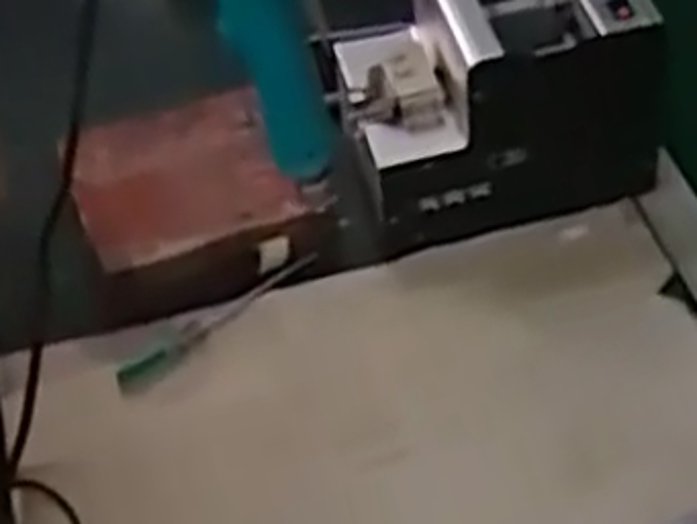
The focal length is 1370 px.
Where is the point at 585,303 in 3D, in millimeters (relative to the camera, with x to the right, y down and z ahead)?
(142, 25, 815)

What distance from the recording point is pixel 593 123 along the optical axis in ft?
2.598

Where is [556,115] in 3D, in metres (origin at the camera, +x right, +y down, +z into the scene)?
(0.120, -0.084, 0.783)

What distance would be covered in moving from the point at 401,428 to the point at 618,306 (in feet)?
0.494

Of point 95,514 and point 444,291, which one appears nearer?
point 95,514

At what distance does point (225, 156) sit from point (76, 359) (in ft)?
0.476

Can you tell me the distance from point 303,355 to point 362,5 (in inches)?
13.53

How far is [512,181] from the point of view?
81.3 cm

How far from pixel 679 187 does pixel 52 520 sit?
413 mm

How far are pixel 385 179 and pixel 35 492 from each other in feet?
0.825

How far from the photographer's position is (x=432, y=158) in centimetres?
78.8

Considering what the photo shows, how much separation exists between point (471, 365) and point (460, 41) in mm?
189

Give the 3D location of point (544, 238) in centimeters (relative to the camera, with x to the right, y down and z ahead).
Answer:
(12.1, -1.4, 84.3)

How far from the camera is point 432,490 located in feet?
2.443

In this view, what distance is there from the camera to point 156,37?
3.540 ft

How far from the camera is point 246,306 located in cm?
82.7

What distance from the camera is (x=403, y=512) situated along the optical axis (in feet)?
2.426

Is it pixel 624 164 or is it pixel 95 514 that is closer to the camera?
pixel 95 514

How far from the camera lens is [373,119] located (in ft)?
2.649

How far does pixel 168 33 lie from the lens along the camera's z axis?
3.508 feet
